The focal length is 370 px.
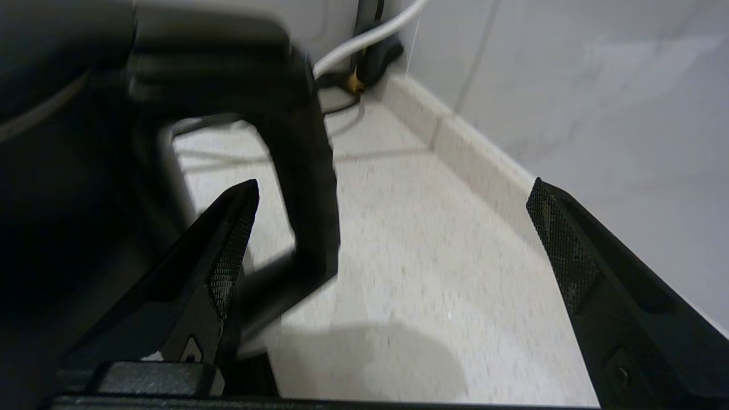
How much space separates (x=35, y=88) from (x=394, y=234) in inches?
10.38

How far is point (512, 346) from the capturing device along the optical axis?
25.1 centimetres

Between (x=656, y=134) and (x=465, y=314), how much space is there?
17.2cm

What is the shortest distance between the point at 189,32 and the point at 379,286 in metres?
0.218

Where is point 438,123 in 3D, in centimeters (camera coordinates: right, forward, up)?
(7.8, 39.1, 9.0)

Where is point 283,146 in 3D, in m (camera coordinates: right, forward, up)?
(-0.025, 0.114, 0.019)

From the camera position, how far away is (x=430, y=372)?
0.757 ft

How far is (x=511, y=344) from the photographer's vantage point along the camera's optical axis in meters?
0.253

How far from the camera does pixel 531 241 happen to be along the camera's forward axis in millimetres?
320

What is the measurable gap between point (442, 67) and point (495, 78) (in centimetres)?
7.2

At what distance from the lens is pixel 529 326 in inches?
10.44

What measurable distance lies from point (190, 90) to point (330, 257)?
0.287 feet

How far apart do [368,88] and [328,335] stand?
33.4cm

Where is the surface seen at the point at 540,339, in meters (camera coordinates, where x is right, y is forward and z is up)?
(0.124, 0.258, -0.093)

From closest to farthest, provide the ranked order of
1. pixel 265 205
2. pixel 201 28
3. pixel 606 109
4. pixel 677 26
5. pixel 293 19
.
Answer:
pixel 201 28
pixel 677 26
pixel 606 109
pixel 265 205
pixel 293 19

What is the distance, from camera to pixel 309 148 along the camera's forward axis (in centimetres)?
11.6

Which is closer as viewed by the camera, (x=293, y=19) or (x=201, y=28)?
(x=201, y=28)

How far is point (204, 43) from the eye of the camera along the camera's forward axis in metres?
0.088

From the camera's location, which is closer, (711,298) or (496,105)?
(711,298)

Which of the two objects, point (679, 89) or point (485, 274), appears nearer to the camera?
point (679, 89)

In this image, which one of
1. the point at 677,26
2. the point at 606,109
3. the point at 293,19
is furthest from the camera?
the point at 293,19

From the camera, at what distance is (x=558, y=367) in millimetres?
245

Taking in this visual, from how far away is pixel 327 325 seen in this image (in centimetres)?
24.5
